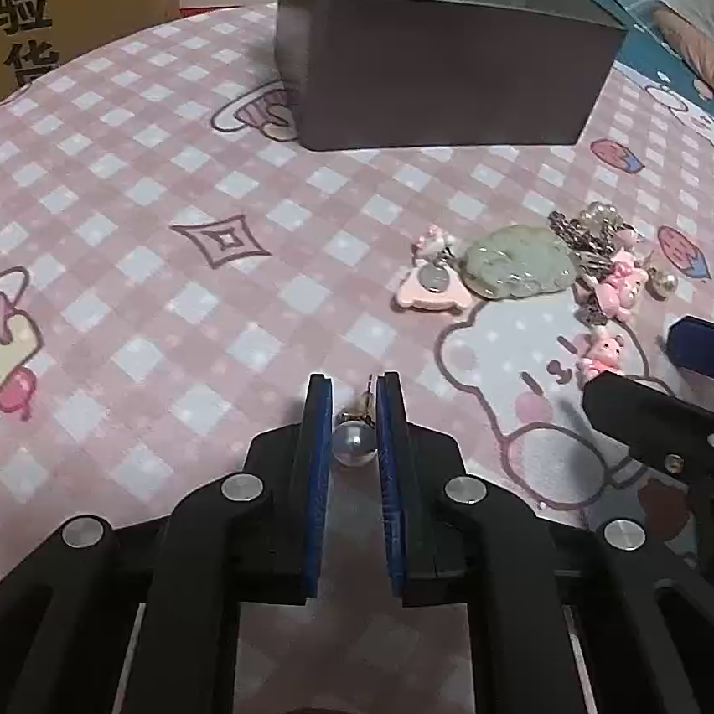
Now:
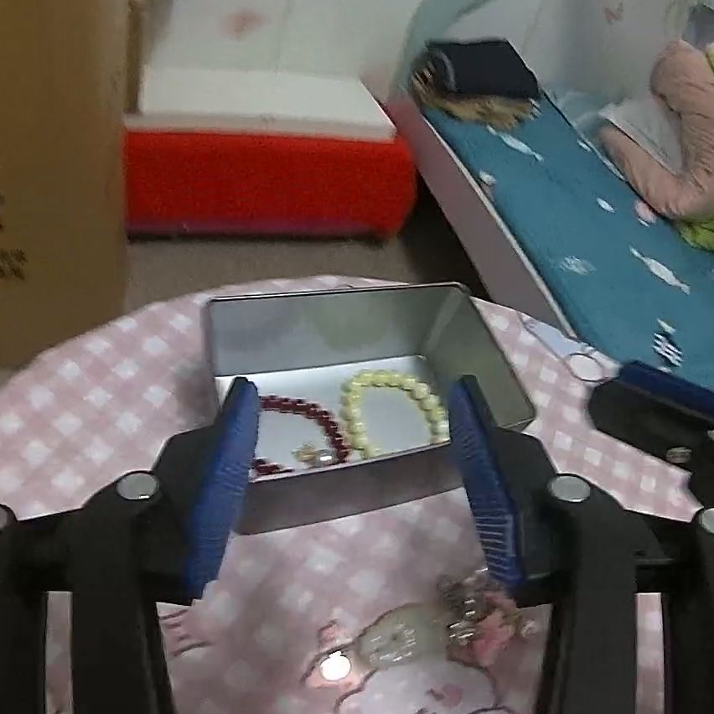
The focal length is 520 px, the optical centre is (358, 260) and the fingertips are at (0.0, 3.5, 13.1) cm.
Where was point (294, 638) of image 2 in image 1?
[379, 251]
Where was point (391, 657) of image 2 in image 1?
[506, 282]
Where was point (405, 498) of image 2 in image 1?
[500, 141]
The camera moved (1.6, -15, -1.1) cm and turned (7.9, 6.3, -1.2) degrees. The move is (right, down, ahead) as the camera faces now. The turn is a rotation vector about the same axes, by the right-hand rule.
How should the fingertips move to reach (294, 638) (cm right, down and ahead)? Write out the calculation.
Match in image 1: (379, 251)
Lens distortion: too large to triangulate
Depth by eye: about 18.7 cm
Right of the camera: about -2.9 cm
Down from the camera: about 17.0 cm
Offset = (right, down, depth) - fingertips = (-2.9, 17.0, 18.7) - (0.0, 3.5, 13.1) = (-2.9, 13.5, 5.6) cm
If I closed now, would that point be between the fingertips? no
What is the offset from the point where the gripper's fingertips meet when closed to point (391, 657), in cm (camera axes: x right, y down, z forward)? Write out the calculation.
Match in image 1: (506, 282)
Lens distortion: too large to triangulate
Depth by eye: about 18.8 cm
Right of the camera: about 1.5 cm
Down from the camera: about 18.4 cm
Offset = (right, down, depth) - fingertips = (1.5, 18.4, 18.8) - (0.0, 3.5, 13.1) = (1.5, 14.9, 5.7) cm
If I closed now, would that point be between the fingertips? no
